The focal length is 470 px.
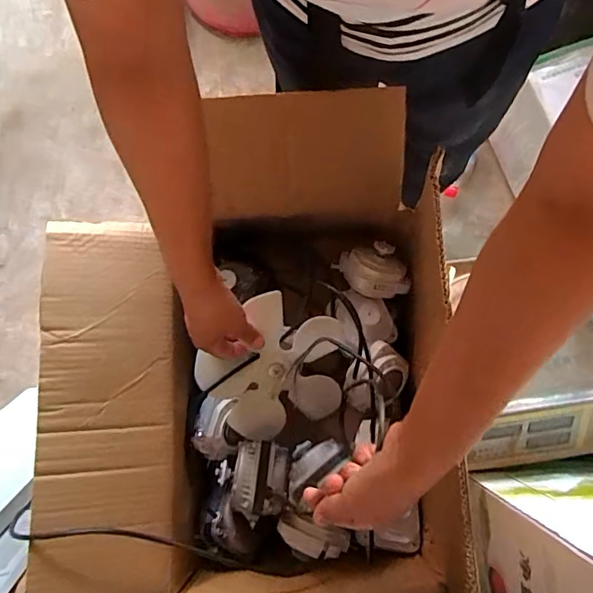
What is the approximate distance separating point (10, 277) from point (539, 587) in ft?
4.374

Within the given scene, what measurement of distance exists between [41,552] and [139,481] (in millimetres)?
112

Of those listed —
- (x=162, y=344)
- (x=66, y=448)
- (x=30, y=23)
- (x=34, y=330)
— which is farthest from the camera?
(x=30, y=23)

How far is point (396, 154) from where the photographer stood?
55.8 cm

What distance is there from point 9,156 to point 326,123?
1190mm

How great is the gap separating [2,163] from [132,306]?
1.088 meters

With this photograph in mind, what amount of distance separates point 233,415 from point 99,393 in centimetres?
16.5

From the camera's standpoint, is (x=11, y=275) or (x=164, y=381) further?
(x=11, y=275)

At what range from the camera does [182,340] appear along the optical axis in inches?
23.50

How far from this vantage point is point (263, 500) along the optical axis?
0.542 metres

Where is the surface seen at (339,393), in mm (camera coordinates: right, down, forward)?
(55, 124, 601)

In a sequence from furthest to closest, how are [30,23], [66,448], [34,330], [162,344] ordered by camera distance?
[30,23] → [34,330] → [162,344] → [66,448]

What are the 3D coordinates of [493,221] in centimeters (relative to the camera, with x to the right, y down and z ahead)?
(53.6, -20.3, 127.9)

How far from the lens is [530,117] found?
1.200m

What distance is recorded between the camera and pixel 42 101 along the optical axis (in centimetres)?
138.4

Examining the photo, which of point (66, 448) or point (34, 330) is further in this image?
point (34, 330)

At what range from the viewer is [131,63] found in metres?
0.361

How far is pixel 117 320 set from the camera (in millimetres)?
555

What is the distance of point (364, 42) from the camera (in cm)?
44.8

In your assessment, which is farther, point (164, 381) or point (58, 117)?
point (58, 117)

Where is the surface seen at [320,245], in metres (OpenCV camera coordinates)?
(0.034, -0.074, 0.685)

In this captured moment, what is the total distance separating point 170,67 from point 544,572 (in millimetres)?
605

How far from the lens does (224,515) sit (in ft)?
1.924
